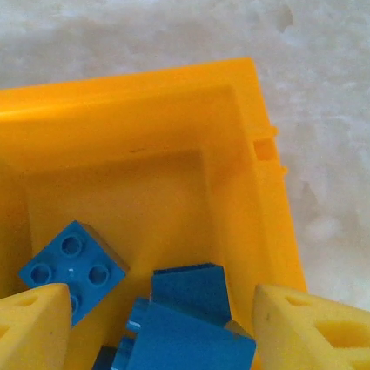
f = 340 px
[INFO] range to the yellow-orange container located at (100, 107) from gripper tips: 3 inches
